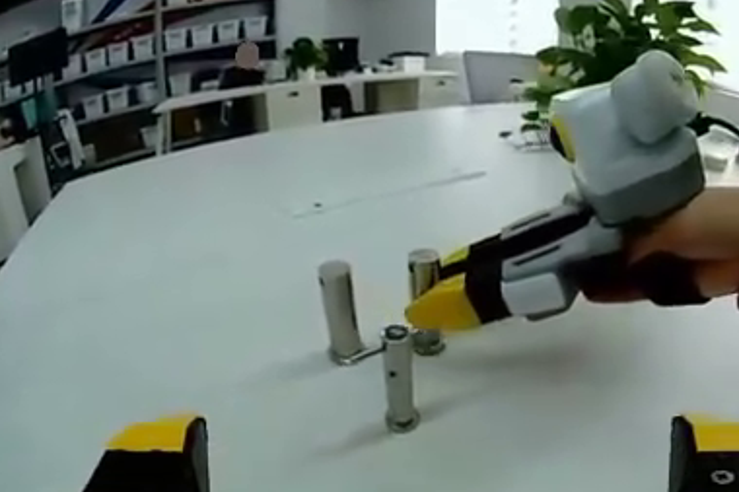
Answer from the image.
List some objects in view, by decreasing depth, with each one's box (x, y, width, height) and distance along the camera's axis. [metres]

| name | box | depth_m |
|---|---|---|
| white storage bin | [243, 16, 25, 23] | 4.435 |
| white storage bin | [189, 23, 25, 26] | 4.057 |
| white storage bin | [130, 35, 26, 25] | 3.674 |
| green potted plant | [284, 37, 45, 43] | 3.152 |
| white desk | [154, 70, 311, 84] | 2.709 |
| silver metal cylinder | [319, 261, 49, 105] | 0.248 |
| silver metal cylinder | [408, 249, 37, 107] | 0.242 |
| silver metal cylinder | [381, 325, 39, 109] | 0.200 |

